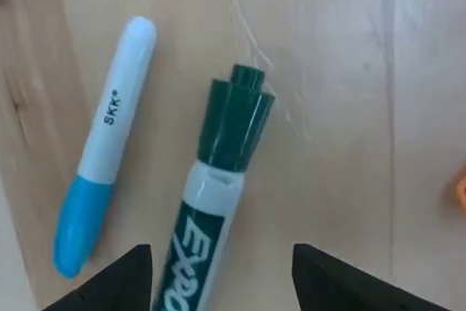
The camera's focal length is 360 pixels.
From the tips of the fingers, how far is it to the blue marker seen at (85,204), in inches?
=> 1.8 inches
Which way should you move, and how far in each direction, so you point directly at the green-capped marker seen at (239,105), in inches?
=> 0.1 inches to the right, then 1.7 inches up
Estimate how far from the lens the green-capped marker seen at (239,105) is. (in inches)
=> 3.7 inches
